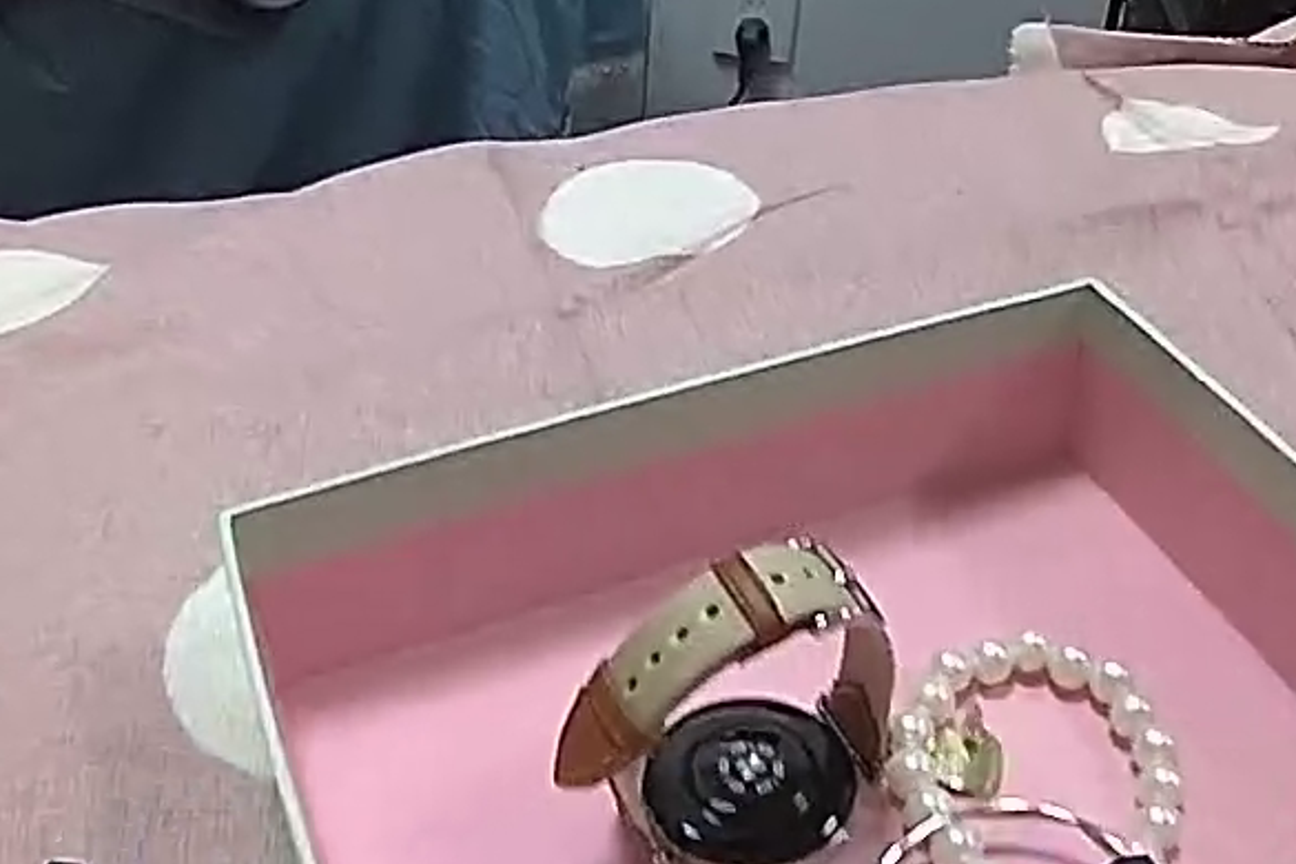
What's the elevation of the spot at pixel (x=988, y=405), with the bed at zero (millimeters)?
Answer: 27 mm
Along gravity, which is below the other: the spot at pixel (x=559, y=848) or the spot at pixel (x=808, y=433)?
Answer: the spot at pixel (x=559, y=848)
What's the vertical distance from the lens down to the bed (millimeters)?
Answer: 201 mm
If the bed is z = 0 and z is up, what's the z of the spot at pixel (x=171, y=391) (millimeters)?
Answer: 0 mm
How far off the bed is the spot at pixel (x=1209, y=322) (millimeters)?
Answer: 16 mm
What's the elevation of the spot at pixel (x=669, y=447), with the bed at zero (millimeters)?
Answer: 34 mm
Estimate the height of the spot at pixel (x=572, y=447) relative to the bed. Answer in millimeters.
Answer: 39 mm
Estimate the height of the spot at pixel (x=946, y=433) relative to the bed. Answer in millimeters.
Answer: 22 mm
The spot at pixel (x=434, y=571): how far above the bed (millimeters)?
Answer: 16 mm
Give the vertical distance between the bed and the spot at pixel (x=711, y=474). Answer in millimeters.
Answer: 24 mm
